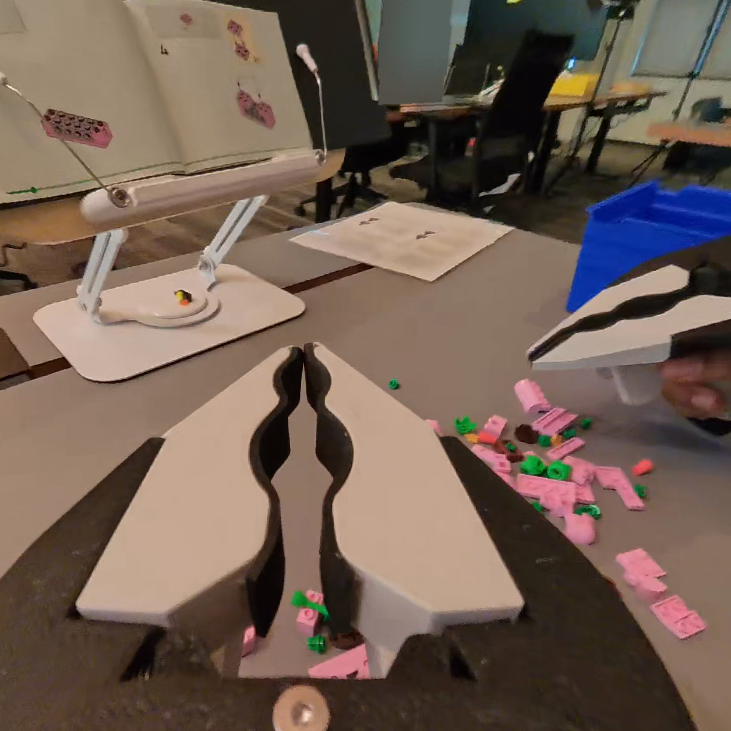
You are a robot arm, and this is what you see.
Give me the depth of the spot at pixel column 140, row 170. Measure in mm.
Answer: 285 mm
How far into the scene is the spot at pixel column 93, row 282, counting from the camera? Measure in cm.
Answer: 37.0 cm
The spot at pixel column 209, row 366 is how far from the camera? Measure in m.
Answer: 0.378 m
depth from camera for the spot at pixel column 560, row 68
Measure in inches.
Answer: 88.2 in
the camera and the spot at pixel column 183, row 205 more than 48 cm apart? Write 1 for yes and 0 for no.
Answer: 0
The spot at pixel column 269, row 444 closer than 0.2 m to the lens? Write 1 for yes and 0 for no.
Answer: 1
